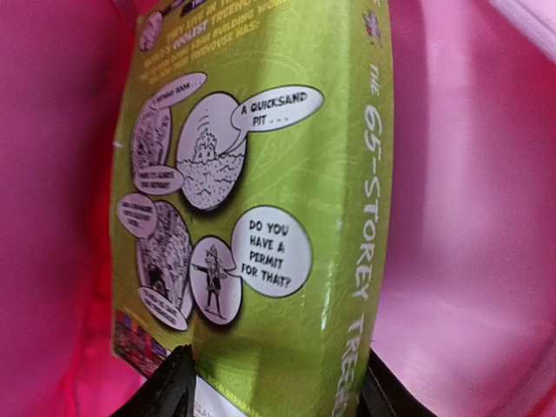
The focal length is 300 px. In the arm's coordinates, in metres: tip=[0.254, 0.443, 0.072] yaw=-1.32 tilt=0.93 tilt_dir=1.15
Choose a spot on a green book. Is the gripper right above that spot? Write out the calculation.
Green book: at (260, 191)
Going straight down, the gripper lands at: (269, 361)
Offset right in the image ≈ 0.019 m, ignoring height (the point only appears left of the landing spot because of the viewpoint)
Offset up in the image ≈ 0.055 m
Image right, in the arm's axes = (cos(yaw), sin(yaw)) = (cos(-1.32), sin(-1.32)) = (0.248, -0.969)
Image up, in the arm's axes = (-sin(yaw), cos(yaw)) = (0.969, 0.248)
Move = offset right × image right + offset up × image up = 0.019 × (0.248, -0.969) + 0.055 × (0.969, 0.248) = (0.058, -0.005) m
Goal = tip + move = (0.254, 0.443) + (0.058, -0.005) = (0.312, 0.438) m
Distance to move = √(0.058² + (-0.005)²) = 0.058 m
Lined up (within 0.02 m)? 0.058 ≥ 0.02, so no
